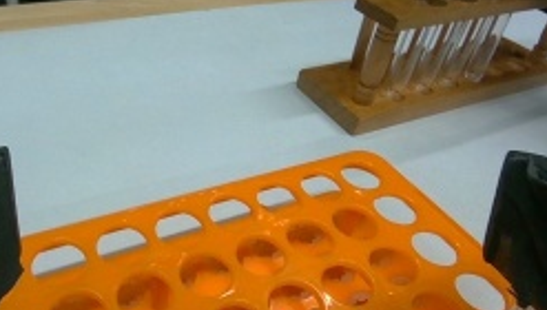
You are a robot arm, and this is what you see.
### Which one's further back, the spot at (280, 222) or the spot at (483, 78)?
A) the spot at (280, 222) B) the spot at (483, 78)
B)

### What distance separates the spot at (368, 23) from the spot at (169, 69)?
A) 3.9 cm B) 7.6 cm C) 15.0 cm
C)

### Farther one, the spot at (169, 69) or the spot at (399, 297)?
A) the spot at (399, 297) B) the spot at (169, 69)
B)

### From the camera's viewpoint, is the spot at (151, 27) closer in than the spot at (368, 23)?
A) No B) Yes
A)

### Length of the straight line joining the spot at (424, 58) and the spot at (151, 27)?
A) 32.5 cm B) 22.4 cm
B)

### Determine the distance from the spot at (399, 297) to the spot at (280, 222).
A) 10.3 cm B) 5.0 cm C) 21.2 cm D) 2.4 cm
B)

